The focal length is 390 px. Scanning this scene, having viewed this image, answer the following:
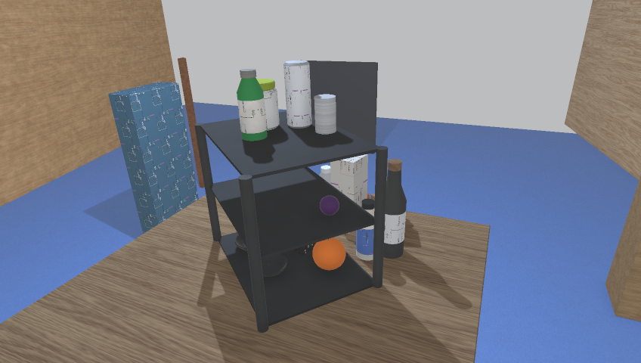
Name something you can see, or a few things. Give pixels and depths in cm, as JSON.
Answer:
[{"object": "ball", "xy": [329, 205], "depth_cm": 76.9}, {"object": "bottle", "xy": [251, 107], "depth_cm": 73.9}, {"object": "cylinder", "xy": [325, 113], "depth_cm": 77.4}, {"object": "can", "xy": [298, 94], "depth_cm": 80.1}]

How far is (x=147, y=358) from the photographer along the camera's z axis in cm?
67.2

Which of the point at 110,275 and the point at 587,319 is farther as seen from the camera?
the point at 587,319

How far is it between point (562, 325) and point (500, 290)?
0.33 metres

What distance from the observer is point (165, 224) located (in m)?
1.09

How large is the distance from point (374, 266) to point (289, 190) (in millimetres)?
260

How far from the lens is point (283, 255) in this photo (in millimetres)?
900

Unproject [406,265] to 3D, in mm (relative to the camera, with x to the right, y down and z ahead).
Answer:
(194, 191, 888)

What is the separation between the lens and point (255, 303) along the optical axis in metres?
0.69

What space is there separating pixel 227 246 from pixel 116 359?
0.35m

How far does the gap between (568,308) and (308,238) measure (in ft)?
6.33

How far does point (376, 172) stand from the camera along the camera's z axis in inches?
28.32

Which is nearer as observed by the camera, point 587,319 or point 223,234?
point 223,234

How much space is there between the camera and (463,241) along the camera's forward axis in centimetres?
97.0

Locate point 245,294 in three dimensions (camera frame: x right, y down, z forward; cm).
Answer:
(-15.6, 23.5, 81.5)

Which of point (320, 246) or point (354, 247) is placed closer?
point (320, 246)

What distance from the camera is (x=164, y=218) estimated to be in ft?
8.54

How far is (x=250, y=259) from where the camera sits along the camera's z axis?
653 mm
